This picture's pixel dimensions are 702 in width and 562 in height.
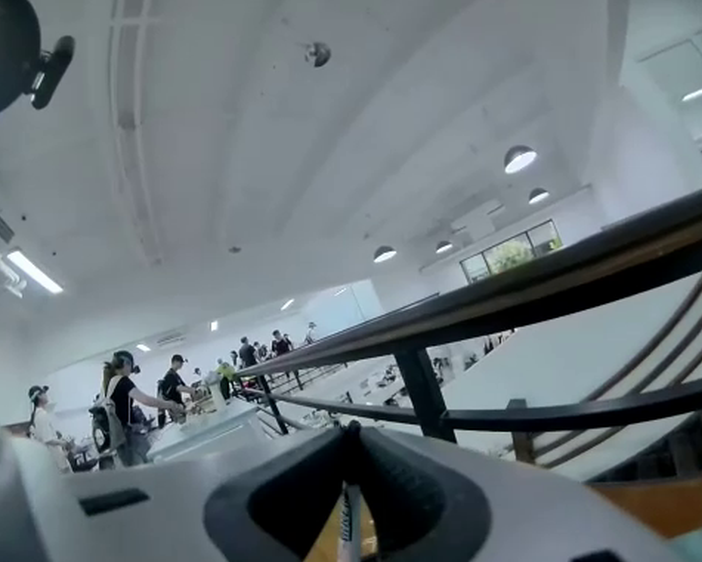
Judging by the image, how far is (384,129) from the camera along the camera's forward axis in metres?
3.17

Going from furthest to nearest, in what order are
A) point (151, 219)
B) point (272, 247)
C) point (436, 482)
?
1. point (272, 247)
2. point (151, 219)
3. point (436, 482)

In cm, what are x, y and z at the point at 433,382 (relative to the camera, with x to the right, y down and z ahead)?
(16.4, 19.4, 39.0)

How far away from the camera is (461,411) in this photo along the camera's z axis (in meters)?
0.35

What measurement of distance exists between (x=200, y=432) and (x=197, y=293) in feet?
10.43

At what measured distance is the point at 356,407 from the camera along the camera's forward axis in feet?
1.96

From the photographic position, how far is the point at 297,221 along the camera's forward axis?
14.486 feet

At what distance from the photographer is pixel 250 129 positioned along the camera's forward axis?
7.945 feet

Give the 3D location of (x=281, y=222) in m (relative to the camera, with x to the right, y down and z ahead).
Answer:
(-1.332, -1.151, 4.229)

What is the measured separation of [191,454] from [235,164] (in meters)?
3.30

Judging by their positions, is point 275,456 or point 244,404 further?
point 244,404

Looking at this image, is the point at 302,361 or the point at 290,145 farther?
the point at 290,145

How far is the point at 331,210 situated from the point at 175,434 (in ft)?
14.17

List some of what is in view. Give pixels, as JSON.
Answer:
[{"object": "slim marker", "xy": [348, 544]}]

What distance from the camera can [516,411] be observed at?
10.78 inches

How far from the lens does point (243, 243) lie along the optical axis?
13.545 feet

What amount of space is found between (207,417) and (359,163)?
4057mm

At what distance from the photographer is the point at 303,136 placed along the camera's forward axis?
285.3 cm
